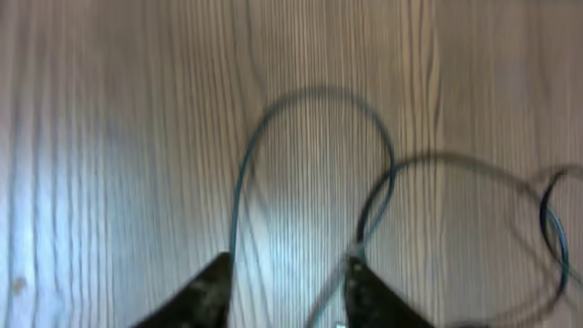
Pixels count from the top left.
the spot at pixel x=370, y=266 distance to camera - 265 mm
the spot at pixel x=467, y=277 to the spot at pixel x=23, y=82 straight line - 408 mm
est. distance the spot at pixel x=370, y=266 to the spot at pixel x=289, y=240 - 79 mm
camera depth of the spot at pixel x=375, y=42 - 260 mm
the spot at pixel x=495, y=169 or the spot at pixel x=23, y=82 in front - The spot at pixel x=23, y=82
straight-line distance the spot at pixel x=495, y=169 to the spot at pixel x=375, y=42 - 170 mm
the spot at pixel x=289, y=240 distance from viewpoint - 251 mm
